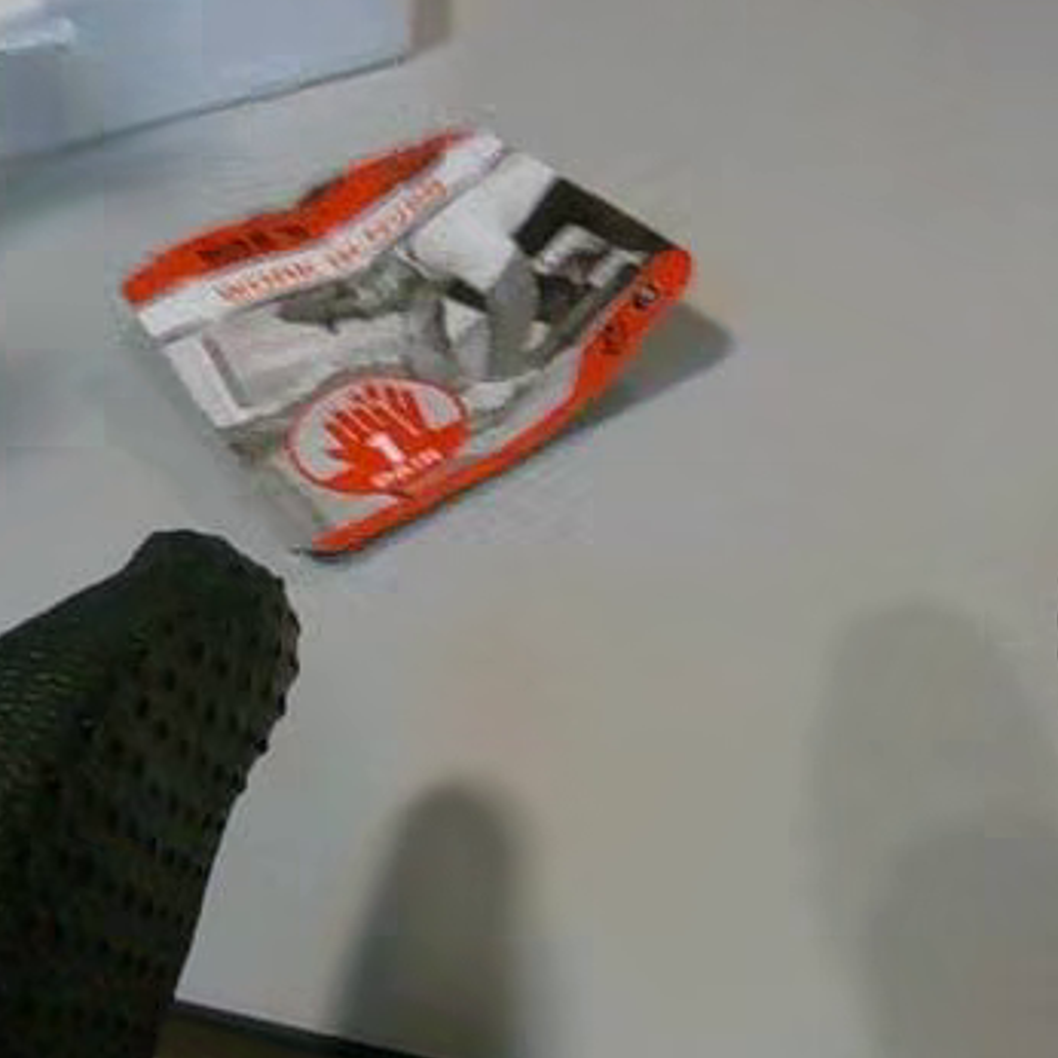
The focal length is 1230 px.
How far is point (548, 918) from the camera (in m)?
0.125
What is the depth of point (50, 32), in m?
0.297
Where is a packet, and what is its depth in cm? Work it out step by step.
Pixel: (392, 334)
Edge pixels: (214, 425), (615, 210)
Size in pixels = √((615 − 214)² + (425 − 210)²) = 455 px
Actual size ≈ 7.3 cm
Depth = focal length × actual size ÷ size in pixels = 1230 × 7.3 ÷ 455 = 19.7 cm
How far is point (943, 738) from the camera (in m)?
0.131
